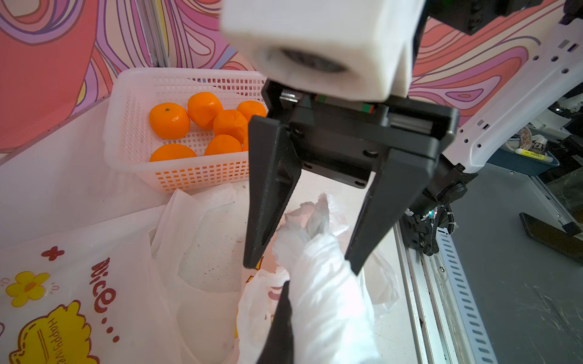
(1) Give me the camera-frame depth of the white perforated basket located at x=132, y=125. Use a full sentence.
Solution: The white perforated basket located at x=132, y=125 appears at a camera distance of 13.7 inches.
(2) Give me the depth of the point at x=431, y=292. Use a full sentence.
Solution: The point at x=431, y=292 appears at a camera distance of 14.0 inches.
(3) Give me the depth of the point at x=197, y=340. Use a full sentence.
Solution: The point at x=197, y=340 appears at a camera distance of 9.8 inches.
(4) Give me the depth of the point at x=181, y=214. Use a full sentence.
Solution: The point at x=181, y=214 appears at a camera distance of 12.8 inches.
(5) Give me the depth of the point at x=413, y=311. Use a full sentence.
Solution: The point at x=413, y=311 appears at a camera distance of 13.0 inches.
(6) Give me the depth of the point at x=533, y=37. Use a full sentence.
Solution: The point at x=533, y=37 appears at a camera distance of 18.8 inches.
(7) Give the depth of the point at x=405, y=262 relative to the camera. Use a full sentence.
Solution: The camera is separated from the point at x=405, y=262 by 15.0 inches.
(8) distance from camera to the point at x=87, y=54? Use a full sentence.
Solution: The camera sees the point at x=87, y=54 at a depth of 18.2 inches.
